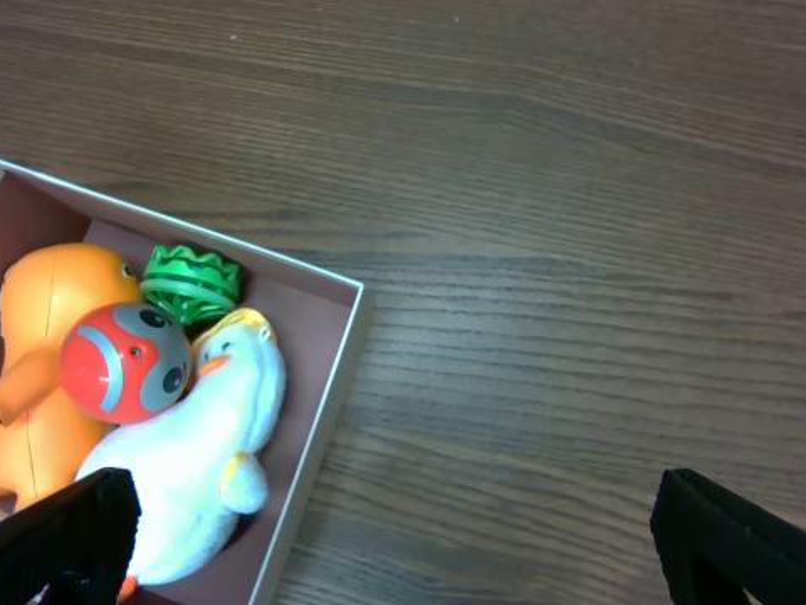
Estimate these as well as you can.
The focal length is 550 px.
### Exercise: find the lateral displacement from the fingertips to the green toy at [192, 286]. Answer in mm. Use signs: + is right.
-101

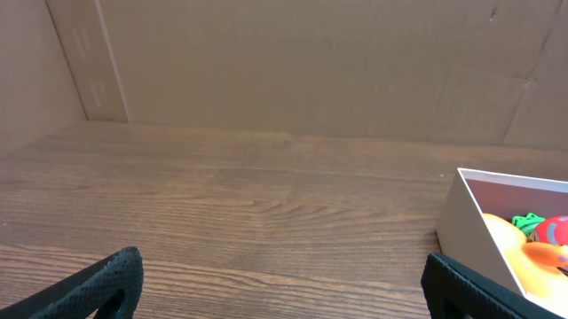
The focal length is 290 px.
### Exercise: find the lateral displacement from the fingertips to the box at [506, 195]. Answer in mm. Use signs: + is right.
244

